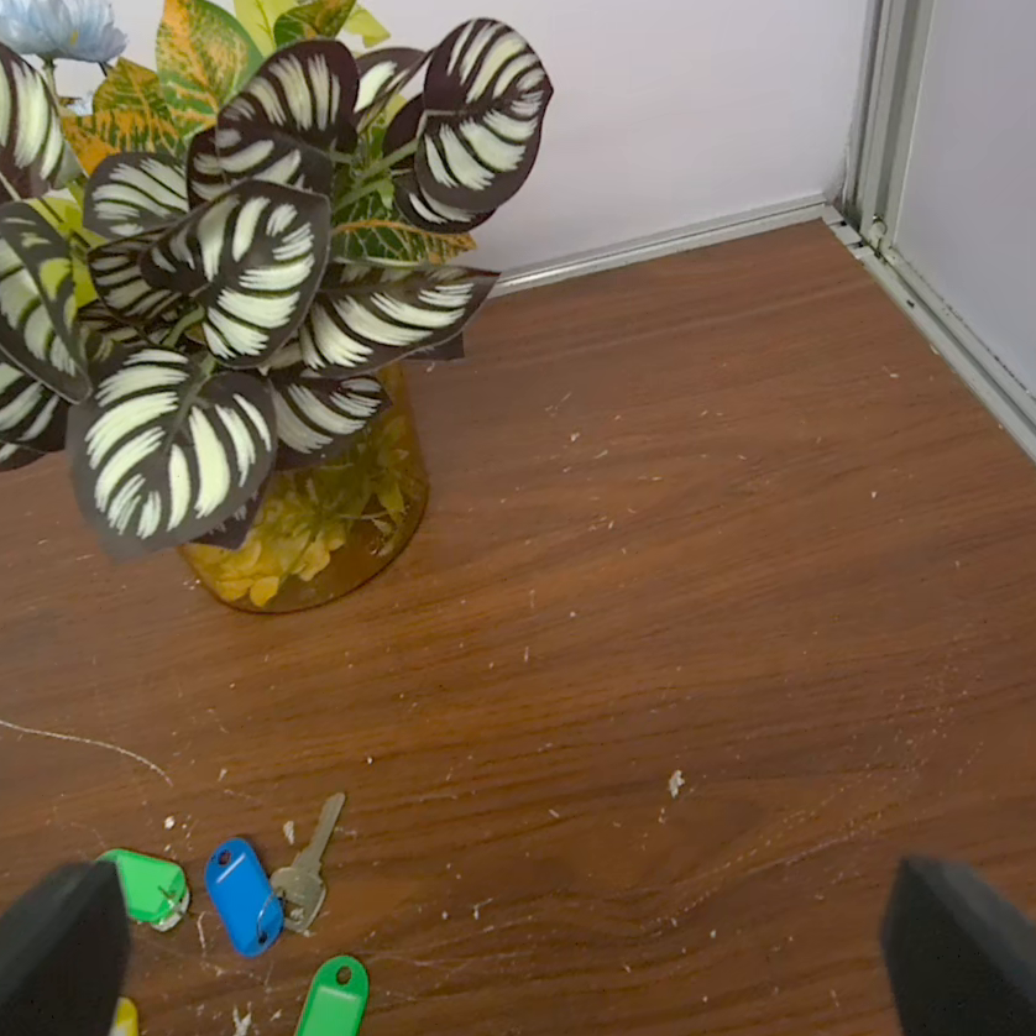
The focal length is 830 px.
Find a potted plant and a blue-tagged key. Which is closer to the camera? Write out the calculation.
Potted plant: pixel (166, 272), depth: about 23.9 cm
Blue-tagged key: pixel (249, 906), depth: about 34.1 cm
Compare the depths: 23.9 < 34.1
Closer to the camera: potted plant
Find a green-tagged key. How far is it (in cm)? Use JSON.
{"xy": [339, 988], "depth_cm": 31.6}
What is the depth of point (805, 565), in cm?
41.3
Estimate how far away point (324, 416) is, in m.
0.30
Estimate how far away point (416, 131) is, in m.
0.29
